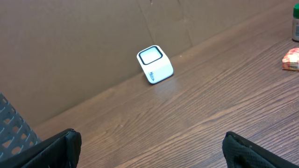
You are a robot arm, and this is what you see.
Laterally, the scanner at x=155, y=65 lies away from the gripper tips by 16 mm to the right.
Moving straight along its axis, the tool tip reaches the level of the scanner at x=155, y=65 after 384 mm.
